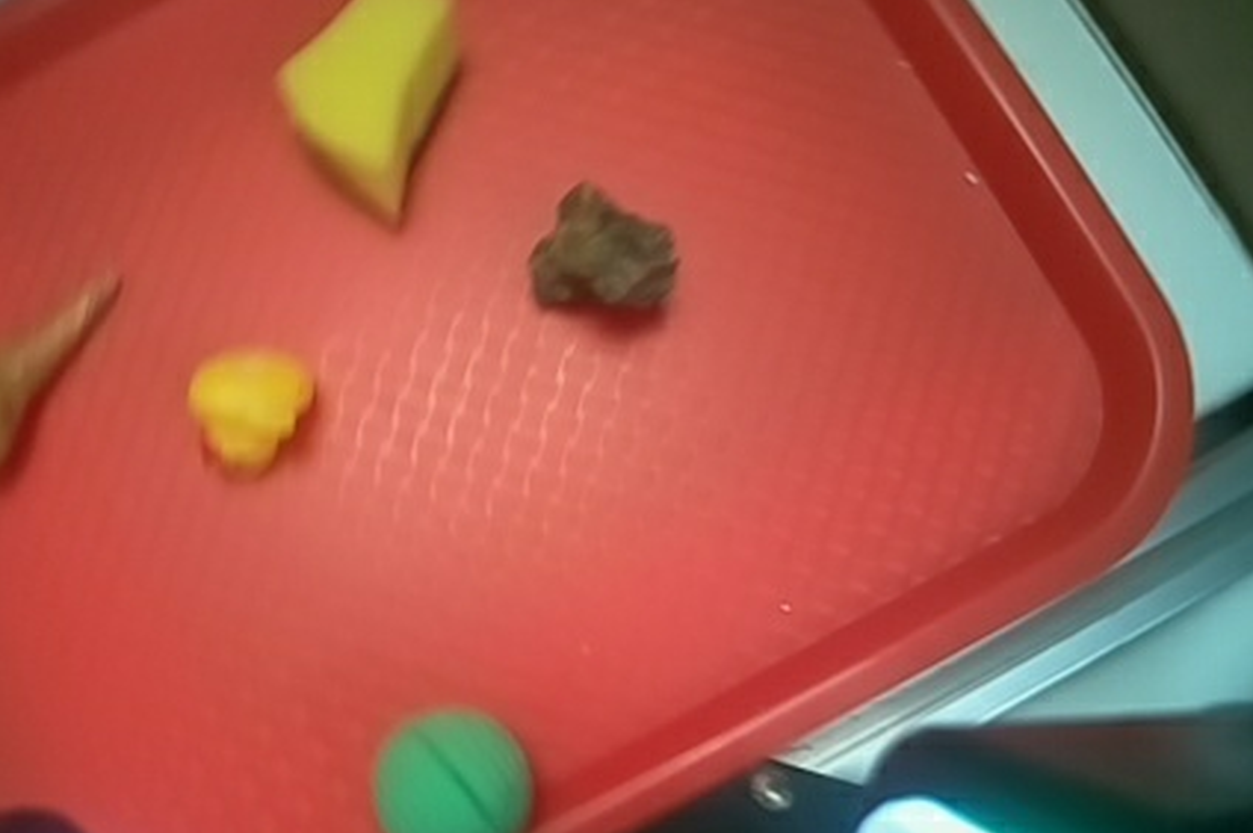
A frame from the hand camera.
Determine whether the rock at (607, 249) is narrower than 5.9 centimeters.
yes
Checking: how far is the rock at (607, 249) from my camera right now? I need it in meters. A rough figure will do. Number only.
0.24
